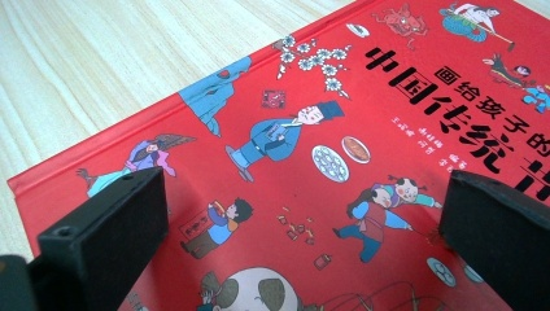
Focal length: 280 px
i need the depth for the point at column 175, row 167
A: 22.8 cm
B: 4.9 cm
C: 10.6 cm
C
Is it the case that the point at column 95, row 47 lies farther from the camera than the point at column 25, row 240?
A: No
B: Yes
B
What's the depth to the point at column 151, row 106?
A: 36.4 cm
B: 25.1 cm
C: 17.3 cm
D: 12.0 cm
D
